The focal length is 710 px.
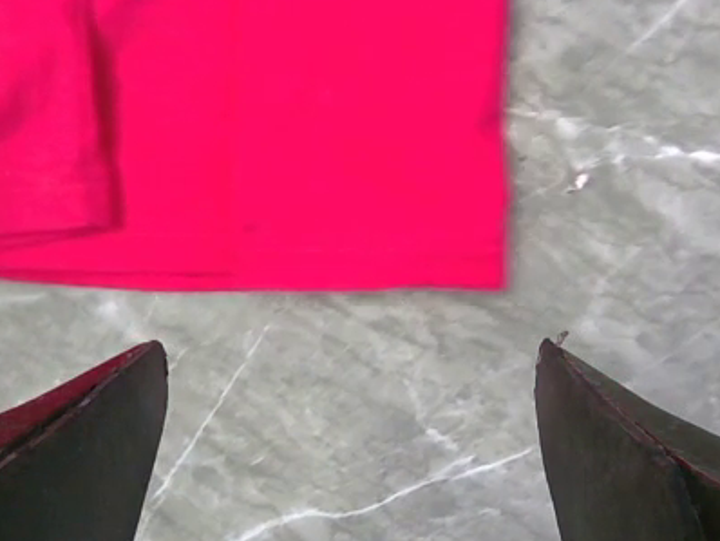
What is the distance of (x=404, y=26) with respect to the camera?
245 millimetres

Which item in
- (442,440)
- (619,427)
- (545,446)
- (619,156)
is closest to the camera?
(619,427)

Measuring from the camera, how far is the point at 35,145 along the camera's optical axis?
0.271 m

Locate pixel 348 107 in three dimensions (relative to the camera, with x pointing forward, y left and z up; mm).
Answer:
(252, 4, 57)

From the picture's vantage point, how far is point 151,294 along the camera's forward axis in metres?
0.278

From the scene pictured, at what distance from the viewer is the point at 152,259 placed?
10.68 inches

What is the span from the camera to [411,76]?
0.810 ft

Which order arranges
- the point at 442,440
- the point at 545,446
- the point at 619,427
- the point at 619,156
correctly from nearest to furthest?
the point at 619,427
the point at 545,446
the point at 619,156
the point at 442,440

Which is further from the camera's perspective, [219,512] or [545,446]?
[219,512]

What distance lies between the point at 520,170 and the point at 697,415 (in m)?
0.110

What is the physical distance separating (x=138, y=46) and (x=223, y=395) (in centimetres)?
13.5

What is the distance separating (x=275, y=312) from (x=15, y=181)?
0.367 feet

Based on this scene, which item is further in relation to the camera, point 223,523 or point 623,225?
point 223,523

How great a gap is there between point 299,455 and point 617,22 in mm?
196

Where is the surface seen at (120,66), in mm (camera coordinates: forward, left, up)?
(262, 88, 75)

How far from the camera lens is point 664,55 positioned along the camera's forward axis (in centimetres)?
23.8

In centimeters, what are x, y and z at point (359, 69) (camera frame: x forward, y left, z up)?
(25.0, 0.0, 7.0)

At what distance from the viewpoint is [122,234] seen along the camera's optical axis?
271 mm

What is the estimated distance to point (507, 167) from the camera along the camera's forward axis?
0.251 m

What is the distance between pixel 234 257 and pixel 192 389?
57mm

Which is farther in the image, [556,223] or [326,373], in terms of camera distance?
[326,373]

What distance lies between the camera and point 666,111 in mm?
241

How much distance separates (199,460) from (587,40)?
214 mm
